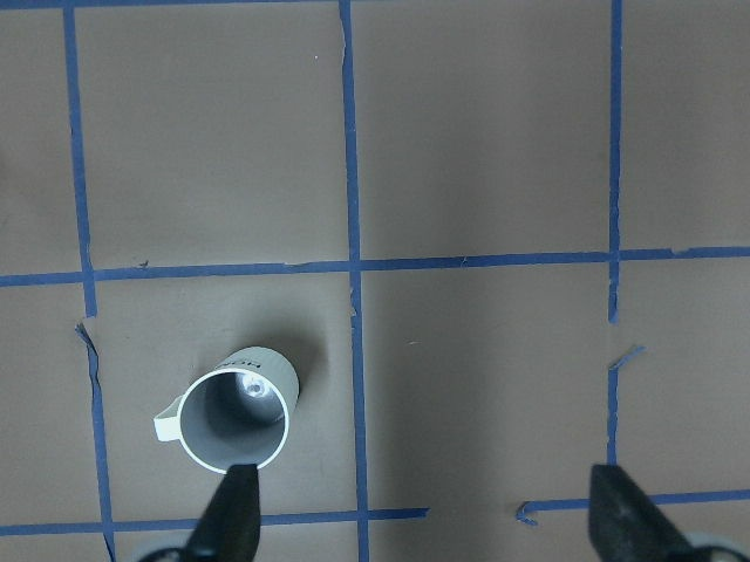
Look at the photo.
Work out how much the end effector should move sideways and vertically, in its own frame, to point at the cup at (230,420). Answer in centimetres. Left by 14.9 cm, down by 10.4 cm
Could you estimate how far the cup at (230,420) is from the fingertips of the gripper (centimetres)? About 36.8 cm
